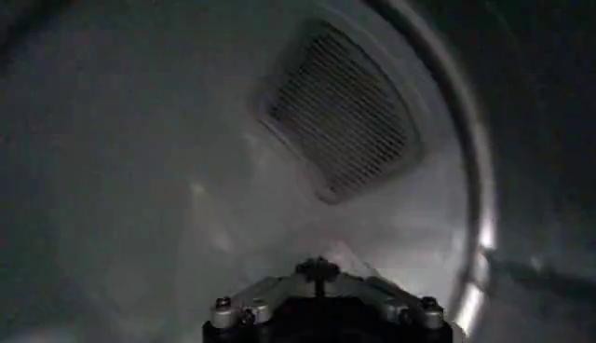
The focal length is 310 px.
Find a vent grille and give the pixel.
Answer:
(340, 112)

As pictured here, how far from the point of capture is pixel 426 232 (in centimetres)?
24.4

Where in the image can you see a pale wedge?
(346,259)

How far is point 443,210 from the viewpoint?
0.795 ft

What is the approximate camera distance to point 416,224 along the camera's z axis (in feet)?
0.80
